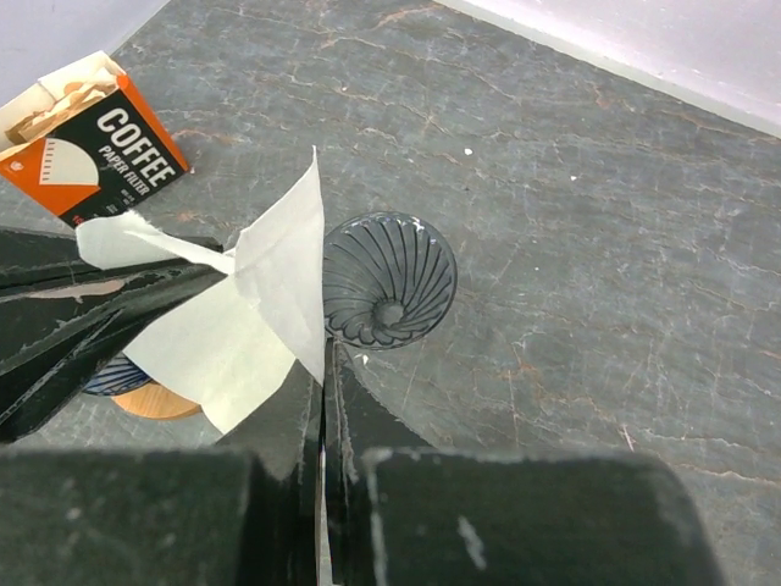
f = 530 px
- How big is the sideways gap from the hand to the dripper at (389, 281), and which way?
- right 0.051 m
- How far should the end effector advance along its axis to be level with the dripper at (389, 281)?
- approx. 0.205 m
